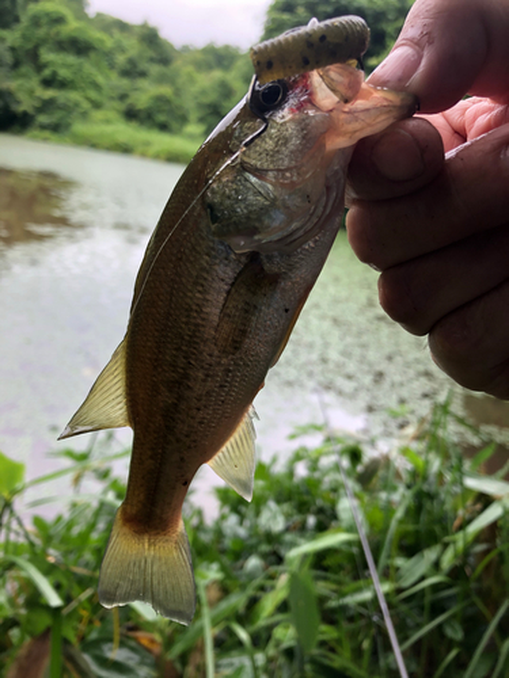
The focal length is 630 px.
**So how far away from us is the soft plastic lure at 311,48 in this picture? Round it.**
Somewhere near 25 cm.

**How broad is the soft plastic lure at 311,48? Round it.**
Around 2 cm, I'd say.

